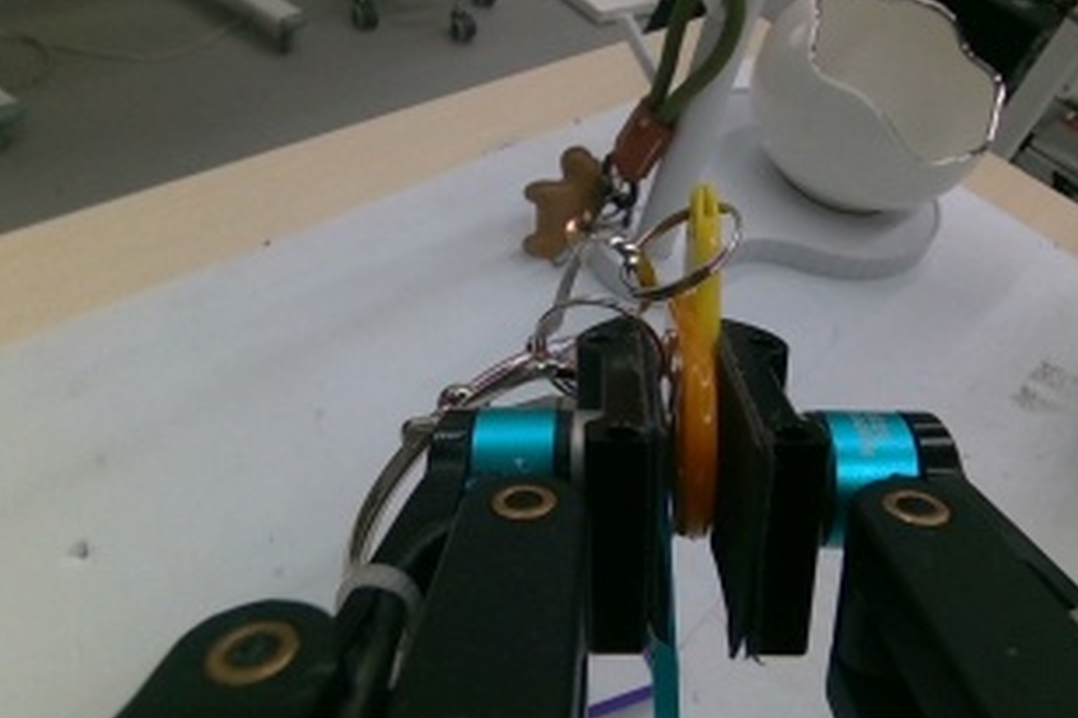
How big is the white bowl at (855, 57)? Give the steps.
True size ≈ 12.4 cm
Edges: (796, 0), (941, 193)
Apparent size = √((941 - 796)² + (193 - 0)²) = 241 px
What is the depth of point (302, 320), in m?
0.308
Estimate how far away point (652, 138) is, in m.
0.321
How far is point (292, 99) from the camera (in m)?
1.443
